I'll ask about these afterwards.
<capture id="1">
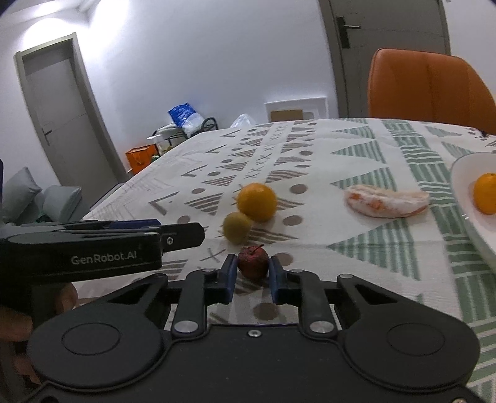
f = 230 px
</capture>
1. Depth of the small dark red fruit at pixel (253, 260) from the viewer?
Roughly 0.130 m.
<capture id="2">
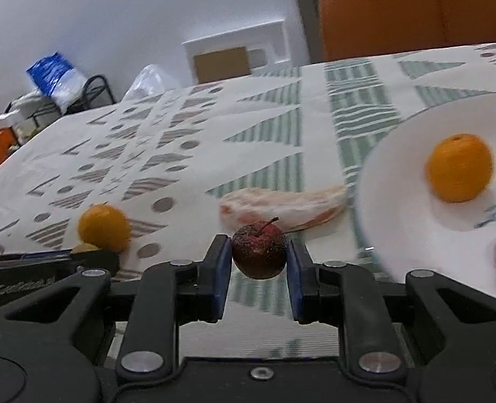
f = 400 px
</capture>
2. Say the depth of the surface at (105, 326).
Roughly 0.086 m.
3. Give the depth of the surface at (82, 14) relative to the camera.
Roughly 1.711 m.
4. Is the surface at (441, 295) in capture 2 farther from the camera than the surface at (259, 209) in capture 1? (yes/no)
No.
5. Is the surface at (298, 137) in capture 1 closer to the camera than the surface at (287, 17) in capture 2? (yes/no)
Yes.
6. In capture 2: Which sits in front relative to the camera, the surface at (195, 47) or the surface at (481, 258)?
The surface at (481, 258).
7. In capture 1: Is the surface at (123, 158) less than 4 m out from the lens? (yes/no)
Yes.
